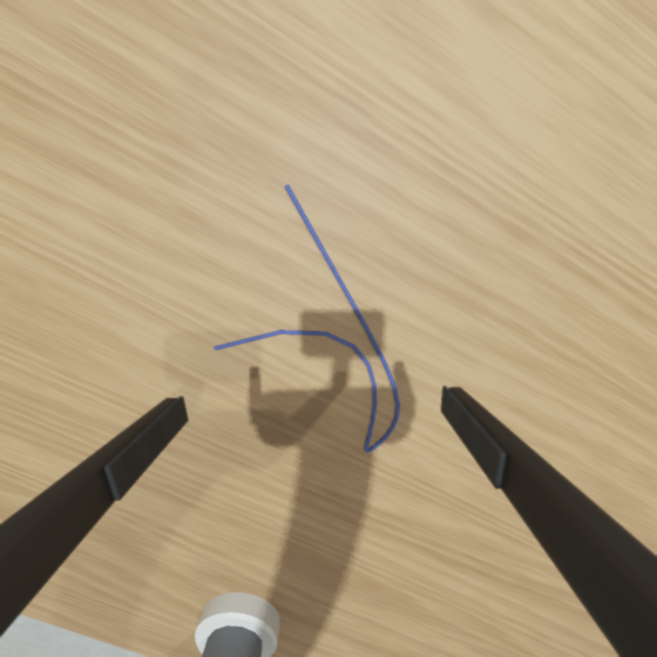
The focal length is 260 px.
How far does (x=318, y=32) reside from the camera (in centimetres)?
15.9

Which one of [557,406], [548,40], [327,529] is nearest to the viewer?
[548,40]

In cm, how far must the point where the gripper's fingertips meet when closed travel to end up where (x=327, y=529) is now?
23.2

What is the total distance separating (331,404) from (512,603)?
319mm

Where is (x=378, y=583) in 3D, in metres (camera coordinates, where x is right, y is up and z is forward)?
(0.054, -0.277, 0.283)

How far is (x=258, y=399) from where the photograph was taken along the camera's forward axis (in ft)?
0.740

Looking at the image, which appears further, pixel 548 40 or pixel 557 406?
pixel 557 406

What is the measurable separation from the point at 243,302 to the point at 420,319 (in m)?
0.140

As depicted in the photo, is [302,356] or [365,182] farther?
[302,356]

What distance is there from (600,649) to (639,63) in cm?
57.6

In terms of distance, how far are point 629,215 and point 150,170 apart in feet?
1.104

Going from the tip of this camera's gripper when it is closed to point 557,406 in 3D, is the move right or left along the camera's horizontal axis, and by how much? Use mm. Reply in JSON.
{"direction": "right", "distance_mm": 204}

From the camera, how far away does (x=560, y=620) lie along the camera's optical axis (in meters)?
0.295

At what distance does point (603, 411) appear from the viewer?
8.84 inches

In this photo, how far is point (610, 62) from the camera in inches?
6.34

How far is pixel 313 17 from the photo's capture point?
0.515 feet

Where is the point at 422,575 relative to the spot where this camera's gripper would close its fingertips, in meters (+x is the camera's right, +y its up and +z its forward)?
(0.108, -0.233, 0.170)

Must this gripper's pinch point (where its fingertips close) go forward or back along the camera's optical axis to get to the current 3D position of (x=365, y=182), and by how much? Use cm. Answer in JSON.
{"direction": "forward", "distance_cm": 7.1}

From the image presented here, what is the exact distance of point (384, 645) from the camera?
1.018 ft

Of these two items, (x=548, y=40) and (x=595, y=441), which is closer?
(x=548, y=40)

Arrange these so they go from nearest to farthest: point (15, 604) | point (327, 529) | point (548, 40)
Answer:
point (15, 604) → point (548, 40) → point (327, 529)

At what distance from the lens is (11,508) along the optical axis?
261 mm

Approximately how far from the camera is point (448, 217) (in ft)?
0.608

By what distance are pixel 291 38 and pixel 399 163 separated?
0.099 m

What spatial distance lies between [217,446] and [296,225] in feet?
0.672

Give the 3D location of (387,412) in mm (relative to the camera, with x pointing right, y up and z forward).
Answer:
(52, -73, 227)

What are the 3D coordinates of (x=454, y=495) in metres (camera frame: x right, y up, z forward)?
(0.121, -0.161, 0.250)
